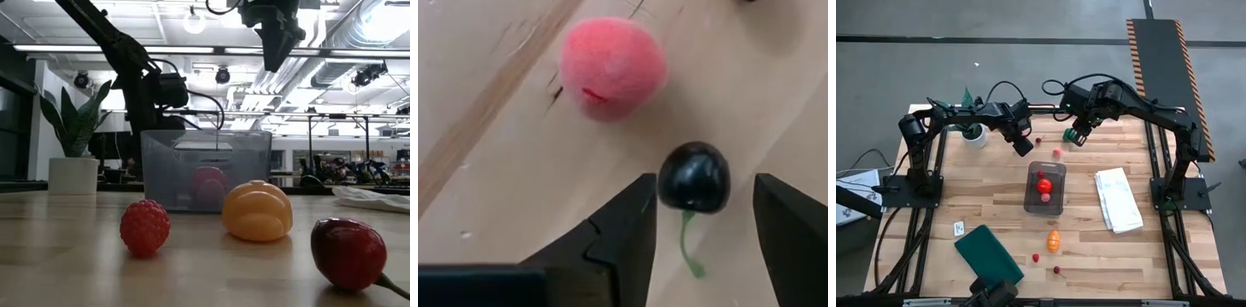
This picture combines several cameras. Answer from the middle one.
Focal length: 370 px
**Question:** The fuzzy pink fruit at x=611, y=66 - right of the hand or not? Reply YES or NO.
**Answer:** NO

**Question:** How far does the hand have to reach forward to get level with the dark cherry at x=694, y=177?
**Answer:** approx. 1.1 cm

